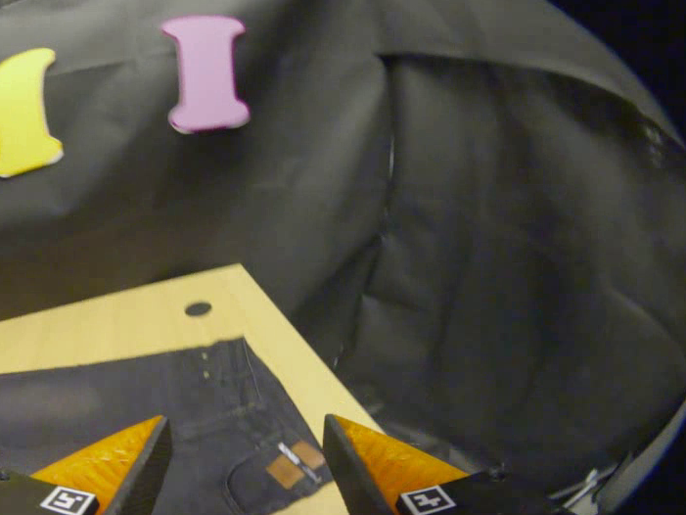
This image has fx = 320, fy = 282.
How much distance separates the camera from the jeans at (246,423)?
298 mm
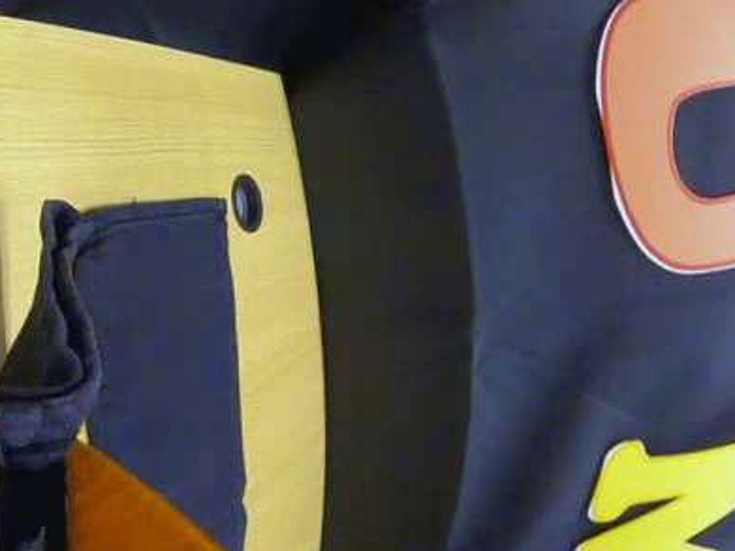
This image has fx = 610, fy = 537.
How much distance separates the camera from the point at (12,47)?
257 mm
